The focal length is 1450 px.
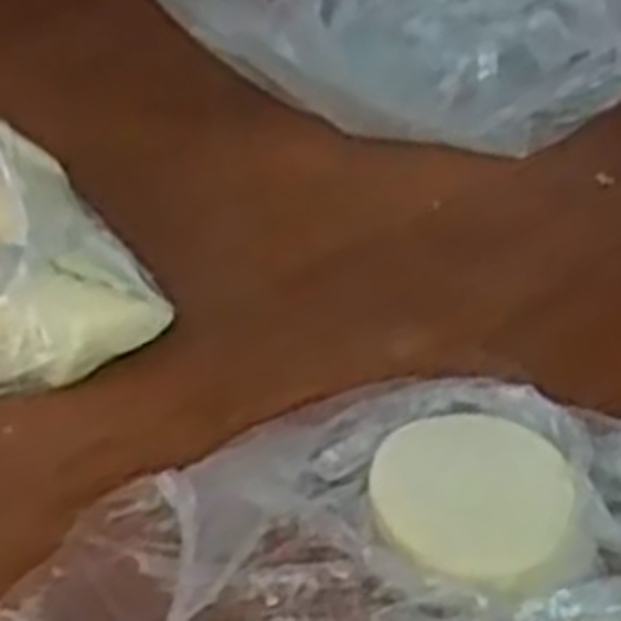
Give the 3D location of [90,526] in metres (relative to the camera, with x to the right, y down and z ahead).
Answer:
(-0.065, 0.063, 0.423)

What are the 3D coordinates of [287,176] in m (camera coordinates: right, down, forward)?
(-0.010, -0.059, 0.637)

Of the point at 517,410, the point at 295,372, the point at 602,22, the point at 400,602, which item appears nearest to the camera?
the point at 400,602

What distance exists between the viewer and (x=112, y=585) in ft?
1.347

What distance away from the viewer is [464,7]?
0.656m

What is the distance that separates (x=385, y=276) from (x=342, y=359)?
0.170 feet

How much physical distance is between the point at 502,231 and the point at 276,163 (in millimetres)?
114

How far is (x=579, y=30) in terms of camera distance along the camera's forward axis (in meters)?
0.628

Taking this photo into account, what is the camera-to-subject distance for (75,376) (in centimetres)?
49.2

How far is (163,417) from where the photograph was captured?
0.492 m

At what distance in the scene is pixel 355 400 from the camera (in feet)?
1.522

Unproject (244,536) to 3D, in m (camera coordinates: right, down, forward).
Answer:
(-0.019, 0.064, 0.412)

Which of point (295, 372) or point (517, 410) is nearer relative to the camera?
point (517, 410)

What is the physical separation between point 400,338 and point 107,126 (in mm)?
232

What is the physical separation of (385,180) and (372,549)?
0.237 metres

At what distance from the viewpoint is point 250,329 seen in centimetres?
51.9

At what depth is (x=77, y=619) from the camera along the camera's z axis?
40.4cm

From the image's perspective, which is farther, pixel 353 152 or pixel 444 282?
pixel 353 152

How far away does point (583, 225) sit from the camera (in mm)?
588

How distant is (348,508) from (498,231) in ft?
0.627

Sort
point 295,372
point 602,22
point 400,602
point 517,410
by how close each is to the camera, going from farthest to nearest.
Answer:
point 602,22 > point 295,372 > point 517,410 > point 400,602

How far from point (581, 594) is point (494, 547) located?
0.101ft

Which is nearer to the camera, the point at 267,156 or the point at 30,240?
the point at 30,240
